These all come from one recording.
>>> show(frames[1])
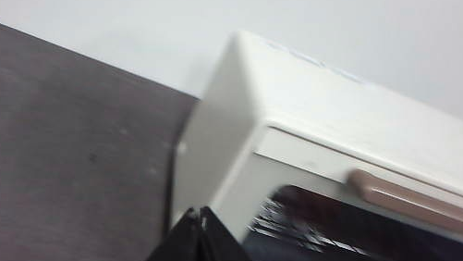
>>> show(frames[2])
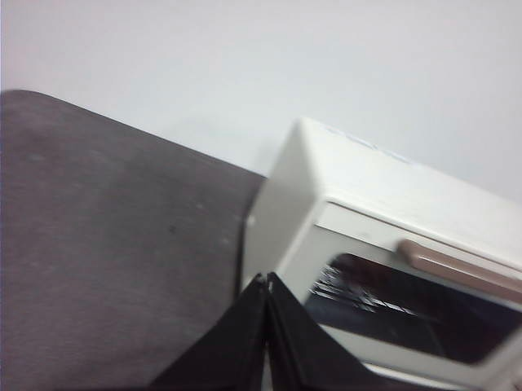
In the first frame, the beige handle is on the right.
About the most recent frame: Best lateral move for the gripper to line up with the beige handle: right.
